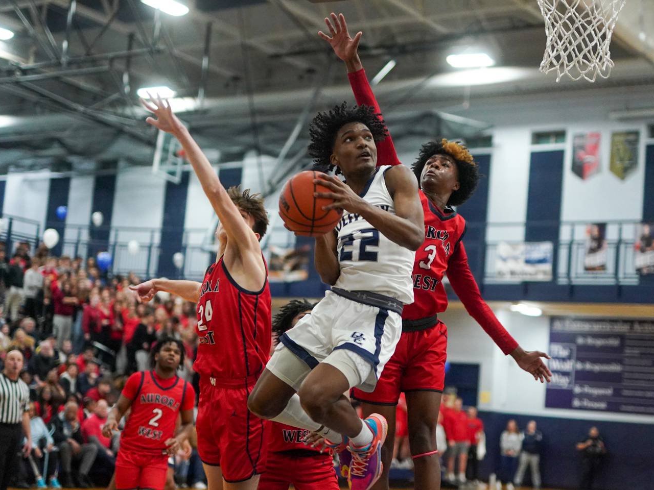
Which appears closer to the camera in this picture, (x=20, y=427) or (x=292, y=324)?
(x=292, y=324)

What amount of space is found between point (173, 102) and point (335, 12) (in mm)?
6206

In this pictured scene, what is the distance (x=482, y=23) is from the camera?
62.0 ft

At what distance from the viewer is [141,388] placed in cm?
763

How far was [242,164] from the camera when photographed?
82.8 ft

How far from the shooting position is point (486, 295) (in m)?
19.8

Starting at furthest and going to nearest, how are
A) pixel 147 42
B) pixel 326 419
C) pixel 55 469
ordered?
pixel 147 42 → pixel 55 469 → pixel 326 419

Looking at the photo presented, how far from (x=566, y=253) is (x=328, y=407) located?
55.0ft

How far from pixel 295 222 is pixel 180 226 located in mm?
22376

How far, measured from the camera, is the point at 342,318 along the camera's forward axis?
4.33 m

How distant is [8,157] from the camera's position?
24.8 metres

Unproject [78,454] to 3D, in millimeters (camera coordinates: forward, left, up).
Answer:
(13142, 3905, -3296)

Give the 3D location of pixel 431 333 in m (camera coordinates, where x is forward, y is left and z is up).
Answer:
(5.28, -0.66, -0.56)

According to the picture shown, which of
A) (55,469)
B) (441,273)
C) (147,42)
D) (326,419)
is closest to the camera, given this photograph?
(326,419)

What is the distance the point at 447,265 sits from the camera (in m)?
5.65

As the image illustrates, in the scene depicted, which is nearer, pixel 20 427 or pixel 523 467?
pixel 20 427

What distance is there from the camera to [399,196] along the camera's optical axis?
172 inches

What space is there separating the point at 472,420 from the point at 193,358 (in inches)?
279

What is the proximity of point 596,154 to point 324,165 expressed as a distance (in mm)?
17108

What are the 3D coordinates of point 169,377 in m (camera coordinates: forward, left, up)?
(7.76, 1.46, -1.24)

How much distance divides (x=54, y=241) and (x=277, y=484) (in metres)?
17.5

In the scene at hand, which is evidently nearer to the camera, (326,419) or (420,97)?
(326,419)

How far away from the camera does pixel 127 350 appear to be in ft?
53.2
